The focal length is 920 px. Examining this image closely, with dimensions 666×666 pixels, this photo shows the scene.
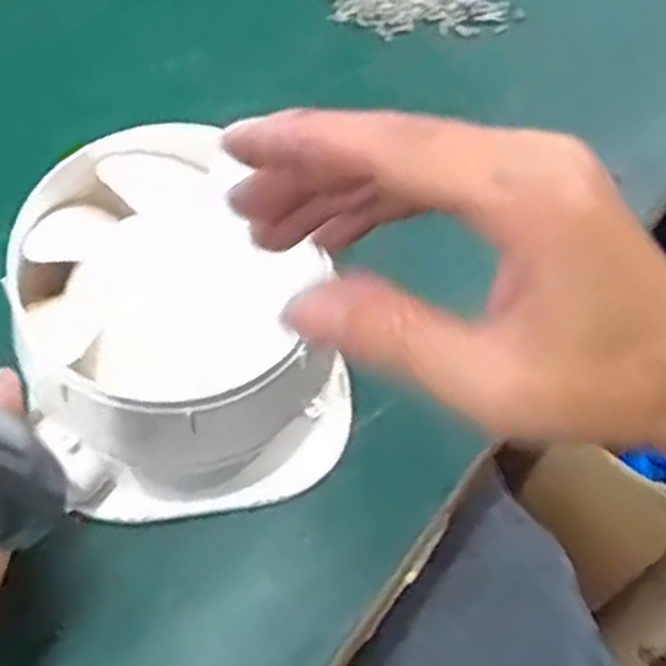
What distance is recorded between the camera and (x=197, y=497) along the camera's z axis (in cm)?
37.6

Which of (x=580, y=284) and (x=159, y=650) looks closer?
(x=580, y=284)

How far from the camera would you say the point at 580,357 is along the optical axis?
214mm

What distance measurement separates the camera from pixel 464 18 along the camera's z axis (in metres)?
0.499

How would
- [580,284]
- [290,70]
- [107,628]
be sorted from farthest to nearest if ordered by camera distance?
[290,70] → [107,628] → [580,284]

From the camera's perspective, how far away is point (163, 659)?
0.386m

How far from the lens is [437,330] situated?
0.726 ft

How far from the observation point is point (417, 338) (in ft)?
0.729

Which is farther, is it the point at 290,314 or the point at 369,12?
the point at 369,12

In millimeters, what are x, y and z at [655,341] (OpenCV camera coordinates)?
(77, 2, 224)

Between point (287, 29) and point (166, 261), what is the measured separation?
0.654 ft

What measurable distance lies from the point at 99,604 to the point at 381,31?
324mm

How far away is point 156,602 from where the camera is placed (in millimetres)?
391

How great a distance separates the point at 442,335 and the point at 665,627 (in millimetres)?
966

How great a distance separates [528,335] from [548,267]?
0.017 metres

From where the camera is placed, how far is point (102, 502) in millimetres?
374

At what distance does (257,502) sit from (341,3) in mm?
280

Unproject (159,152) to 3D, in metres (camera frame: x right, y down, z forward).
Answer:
(-0.067, -0.069, 0.349)

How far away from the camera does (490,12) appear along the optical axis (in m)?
0.497

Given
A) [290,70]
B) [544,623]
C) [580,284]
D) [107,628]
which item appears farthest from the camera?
[544,623]

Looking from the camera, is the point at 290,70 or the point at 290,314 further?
the point at 290,70

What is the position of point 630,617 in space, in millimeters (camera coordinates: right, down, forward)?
(354, 339, 1110)

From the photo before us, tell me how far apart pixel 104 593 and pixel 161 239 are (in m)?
0.152
